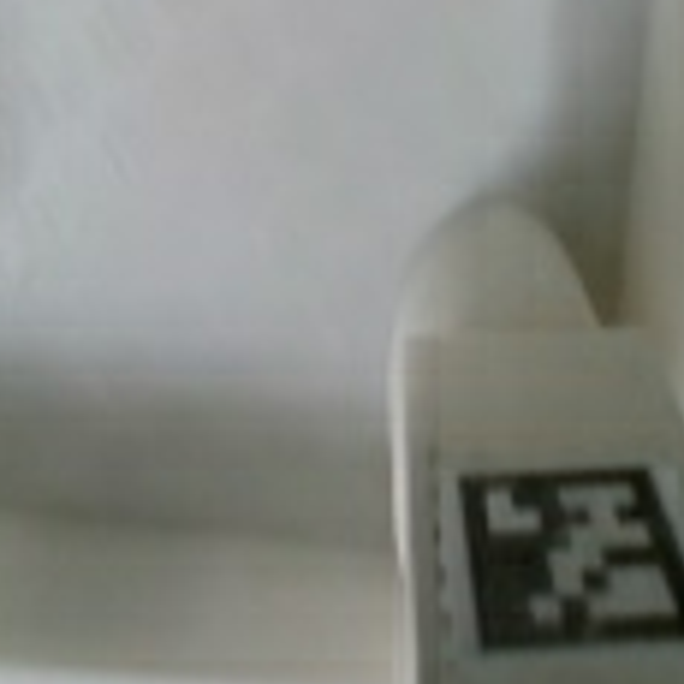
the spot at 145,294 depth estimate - 15 cm.
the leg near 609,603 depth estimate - 8 cm.
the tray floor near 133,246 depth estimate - 14 cm.
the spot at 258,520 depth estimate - 15 cm.
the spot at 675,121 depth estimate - 13 cm.
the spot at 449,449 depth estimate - 10 cm.
